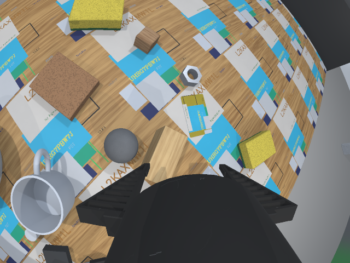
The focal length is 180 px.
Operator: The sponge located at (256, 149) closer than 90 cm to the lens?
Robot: Yep.
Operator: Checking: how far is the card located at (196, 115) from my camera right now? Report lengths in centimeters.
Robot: 36.2 cm.
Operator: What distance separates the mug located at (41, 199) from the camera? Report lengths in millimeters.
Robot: 234 mm.
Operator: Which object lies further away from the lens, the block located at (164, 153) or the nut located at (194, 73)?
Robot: The nut.
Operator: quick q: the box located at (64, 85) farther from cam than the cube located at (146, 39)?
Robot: Nope.
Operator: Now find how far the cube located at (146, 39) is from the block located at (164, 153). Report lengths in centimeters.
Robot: 21.7 cm.
